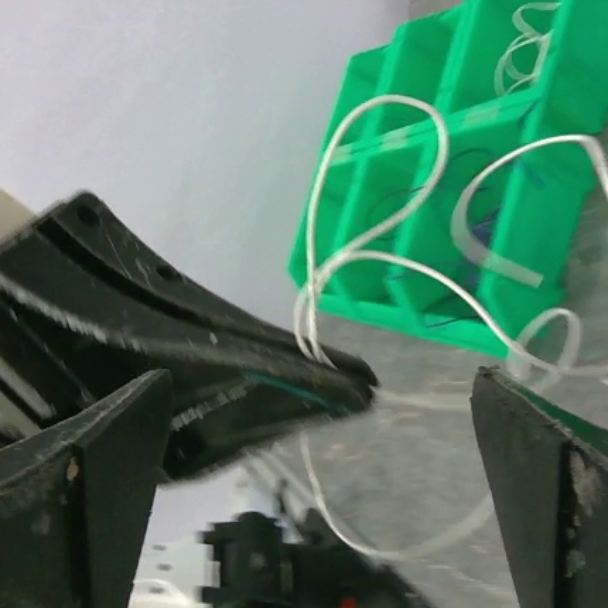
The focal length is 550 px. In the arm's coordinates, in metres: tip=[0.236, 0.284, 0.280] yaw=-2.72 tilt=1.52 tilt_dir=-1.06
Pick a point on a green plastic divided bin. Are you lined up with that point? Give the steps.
Green plastic divided bin: at (410, 303)
Spot straight below the gripper: right of the picture
Error right in the picture ~ -0.179 m
Error up in the picture ~ 0.210 m
Picture right, in the arm's axes = (cos(yaw), sin(yaw)) = (cos(-2.72), sin(-2.72)) = (-0.912, -0.409)
Picture up, in the arm's axes = (-sin(yaw), cos(yaw)) = (0.409, -0.912)
Move = error right * picture right + error up * picture up = -0.179 * (-0.912, -0.409) + 0.210 * (0.409, -0.912) = (0.249, -0.118) m
Target = tip + move = (0.236, 0.284) + (0.249, -0.118) = (0.485, 0.166) m
Distance to move = sqrt(0.249**2 + (-0.118)**2) = 0.276 m
Lined up (within 0.02 m)? 0.276 >= 0.02, so no
